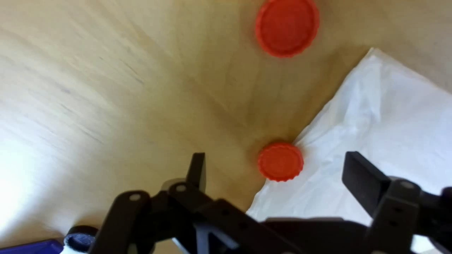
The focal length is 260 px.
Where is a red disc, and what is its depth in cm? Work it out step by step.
Pixel: (281, 161)
Edge pixels: (257, 161), (303, 161)
Apparent span = 303 - 257 = 46 px
Physical span: about 3.3 cm
Depth = focal length * physical span / apparent span = 260 * 3.3 / 46 = 18.7 cm
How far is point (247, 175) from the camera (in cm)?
20.0
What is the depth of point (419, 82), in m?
0.158
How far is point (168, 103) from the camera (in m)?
0.160
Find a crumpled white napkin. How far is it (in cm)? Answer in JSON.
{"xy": [398, 112], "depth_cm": 17.1}
